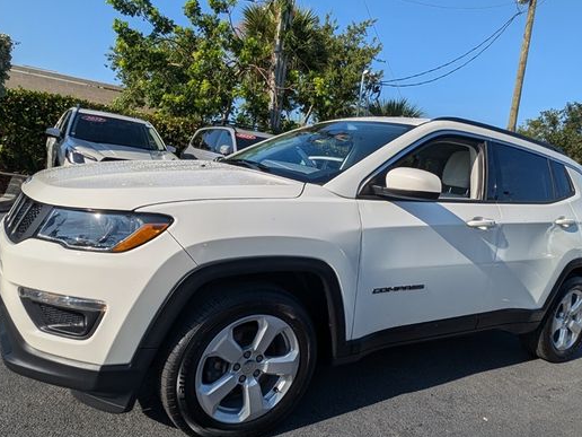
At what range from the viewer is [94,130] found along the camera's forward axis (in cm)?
914

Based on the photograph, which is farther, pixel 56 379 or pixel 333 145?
pixel 333 145

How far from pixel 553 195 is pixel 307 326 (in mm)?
2597

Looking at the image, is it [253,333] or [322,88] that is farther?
[322,88]

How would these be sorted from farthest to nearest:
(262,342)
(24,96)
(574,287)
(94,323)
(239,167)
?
(24,96)
(574,287)
(239,167)
(262,342)
(94,323)

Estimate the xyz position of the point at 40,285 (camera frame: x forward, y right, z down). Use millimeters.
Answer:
(2253, -1055, 281)

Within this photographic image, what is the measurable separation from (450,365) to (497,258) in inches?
40.8

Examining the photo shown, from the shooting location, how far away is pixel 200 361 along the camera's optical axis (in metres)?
2.46

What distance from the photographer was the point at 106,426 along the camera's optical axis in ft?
8.59

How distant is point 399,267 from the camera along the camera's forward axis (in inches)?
117

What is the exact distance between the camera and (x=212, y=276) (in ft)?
7.78

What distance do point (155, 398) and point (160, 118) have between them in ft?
41.5

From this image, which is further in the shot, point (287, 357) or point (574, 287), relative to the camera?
point (574, 287)

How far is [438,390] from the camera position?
3569 mm

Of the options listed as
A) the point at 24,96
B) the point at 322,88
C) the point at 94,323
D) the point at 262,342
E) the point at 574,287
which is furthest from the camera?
the point at 322,88

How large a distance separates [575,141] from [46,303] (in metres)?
37.8

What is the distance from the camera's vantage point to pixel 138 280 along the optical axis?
223 centimetres

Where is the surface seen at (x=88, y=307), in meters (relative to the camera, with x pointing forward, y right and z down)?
(2.22, -0.84, 0.37)

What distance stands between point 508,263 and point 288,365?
182 cm

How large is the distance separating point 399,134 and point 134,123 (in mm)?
7410

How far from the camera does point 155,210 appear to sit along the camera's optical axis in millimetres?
2294

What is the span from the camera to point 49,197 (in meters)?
2.44

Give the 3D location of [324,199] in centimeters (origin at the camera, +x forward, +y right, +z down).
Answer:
(276, 18, -10)
